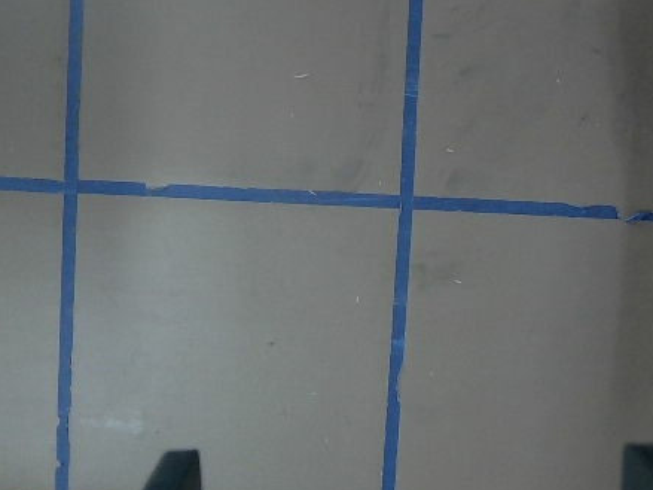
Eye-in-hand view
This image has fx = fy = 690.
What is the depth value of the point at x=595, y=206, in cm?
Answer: 49.0 cm
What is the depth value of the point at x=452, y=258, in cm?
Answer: 50.0 cm
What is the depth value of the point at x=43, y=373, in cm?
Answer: 52.5 cm
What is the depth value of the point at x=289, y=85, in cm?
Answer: 49.3 cm
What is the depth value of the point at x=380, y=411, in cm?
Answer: 51.5 cm
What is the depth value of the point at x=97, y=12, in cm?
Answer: 49.4 cm
